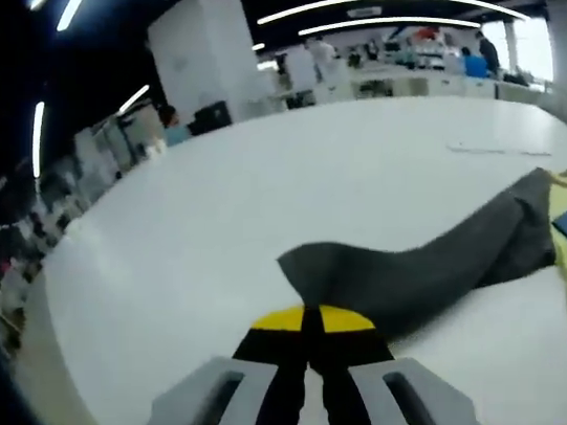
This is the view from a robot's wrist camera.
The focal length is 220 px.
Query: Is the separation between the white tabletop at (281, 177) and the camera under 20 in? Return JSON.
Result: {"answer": true}
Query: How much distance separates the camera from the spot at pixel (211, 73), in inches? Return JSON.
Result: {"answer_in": 78.4}
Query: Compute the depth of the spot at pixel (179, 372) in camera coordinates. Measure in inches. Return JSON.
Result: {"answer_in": 6.1}
